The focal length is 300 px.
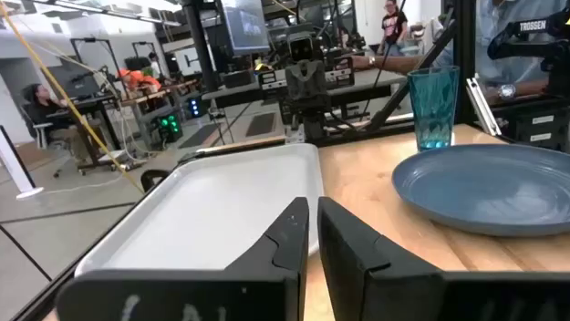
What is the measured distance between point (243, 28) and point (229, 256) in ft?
3.610

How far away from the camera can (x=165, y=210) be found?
0.583m

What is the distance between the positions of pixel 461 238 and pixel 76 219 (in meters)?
3.395

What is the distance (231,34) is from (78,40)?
5108mm

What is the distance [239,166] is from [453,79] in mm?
489

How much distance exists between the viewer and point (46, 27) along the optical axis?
4655 mm

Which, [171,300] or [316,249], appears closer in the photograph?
[171,300]

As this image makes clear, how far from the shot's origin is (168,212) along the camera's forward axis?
0.567 m

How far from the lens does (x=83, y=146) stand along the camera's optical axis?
431.7 cm

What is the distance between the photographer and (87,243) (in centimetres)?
233.9

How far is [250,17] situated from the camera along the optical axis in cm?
136.7

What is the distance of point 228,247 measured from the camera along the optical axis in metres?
0.421

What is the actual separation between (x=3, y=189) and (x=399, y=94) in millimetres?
5694

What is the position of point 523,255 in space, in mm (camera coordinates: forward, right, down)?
(302, 247, 99)

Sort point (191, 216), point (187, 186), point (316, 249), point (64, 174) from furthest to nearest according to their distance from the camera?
point (64, 174) > point (187, 186) > point (191, 216) > point (316, 249)

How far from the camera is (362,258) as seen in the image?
2.46 inches

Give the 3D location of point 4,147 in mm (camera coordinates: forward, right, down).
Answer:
(3720, -3578, -167)

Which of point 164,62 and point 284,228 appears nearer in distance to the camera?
point 284,228

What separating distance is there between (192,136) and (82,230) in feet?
9.207

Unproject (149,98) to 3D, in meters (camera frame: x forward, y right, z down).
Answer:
(5.022, -2.318, -1.064)

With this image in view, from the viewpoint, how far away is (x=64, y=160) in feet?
15.732

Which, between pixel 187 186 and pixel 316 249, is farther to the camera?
pixel 187 186

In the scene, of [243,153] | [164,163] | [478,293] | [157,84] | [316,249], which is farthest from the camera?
[157,84]
